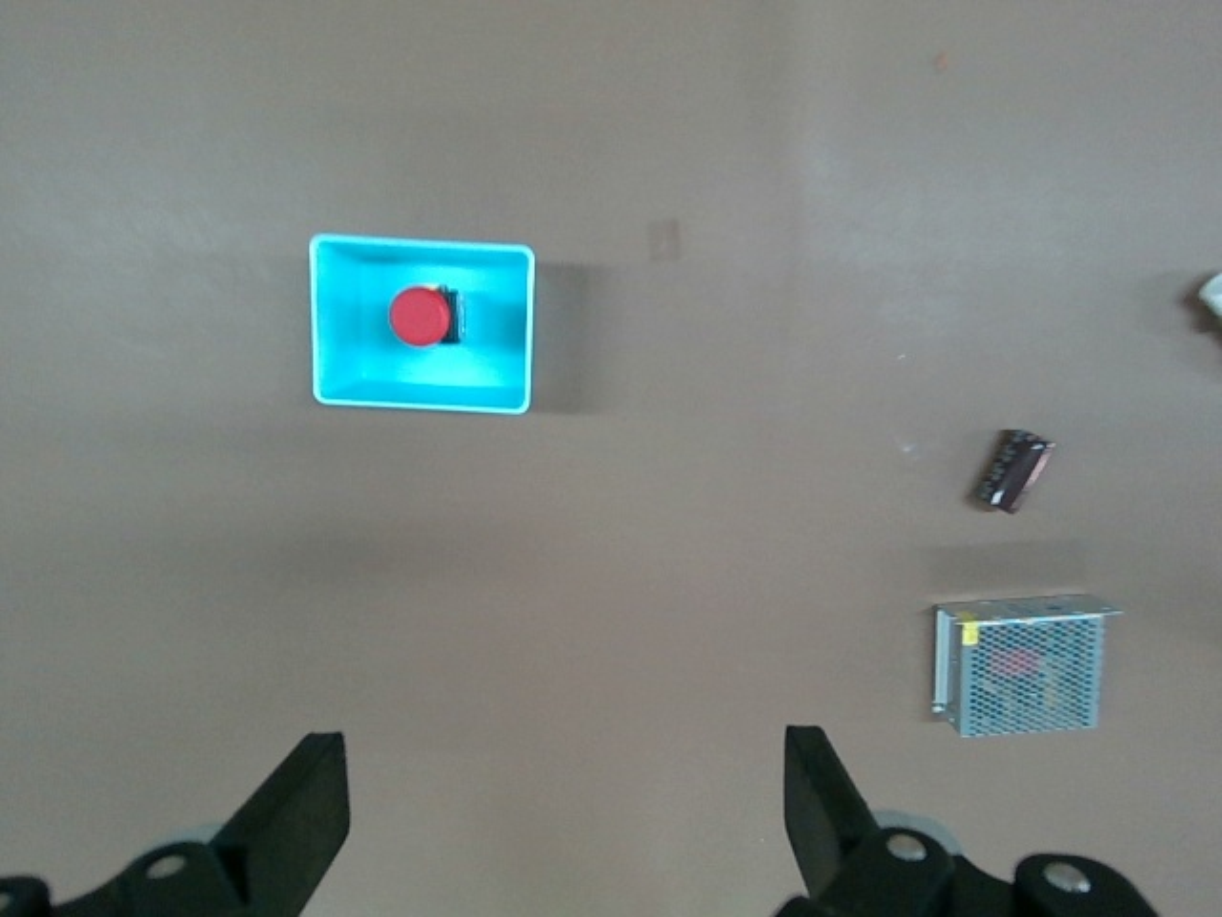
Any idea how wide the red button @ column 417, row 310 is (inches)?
1.5 in
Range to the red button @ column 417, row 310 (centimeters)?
47.5 cm
